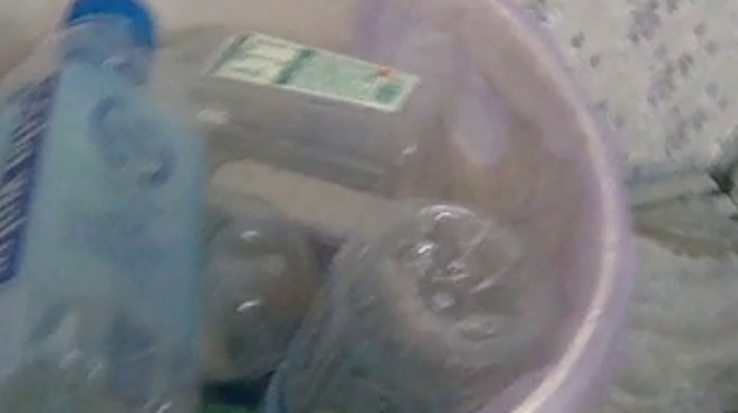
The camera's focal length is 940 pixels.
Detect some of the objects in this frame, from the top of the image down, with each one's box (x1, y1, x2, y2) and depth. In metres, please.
1. clear plastic bottle: [155, 26, 442, 196]; 0.366 m
2. clear plastic bottle: [203, 191, 322, 384]; 0.291 m

